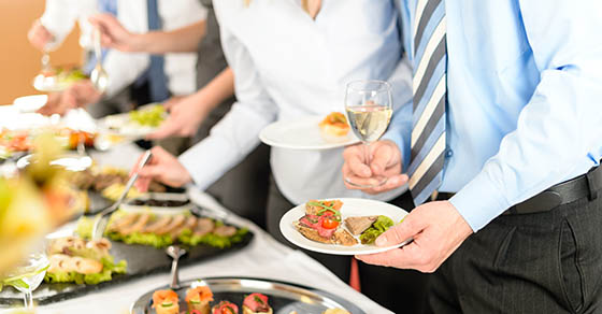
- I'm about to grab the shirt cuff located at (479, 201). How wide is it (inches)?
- 2.7 inches
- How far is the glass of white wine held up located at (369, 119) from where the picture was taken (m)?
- 1.604 meters
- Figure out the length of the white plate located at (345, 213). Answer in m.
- 0.199 meters
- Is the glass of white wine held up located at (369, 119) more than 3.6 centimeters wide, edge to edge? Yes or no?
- yes
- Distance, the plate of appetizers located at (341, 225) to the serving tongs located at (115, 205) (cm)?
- 58.8 centimeters
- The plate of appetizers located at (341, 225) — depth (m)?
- 1.508 meters
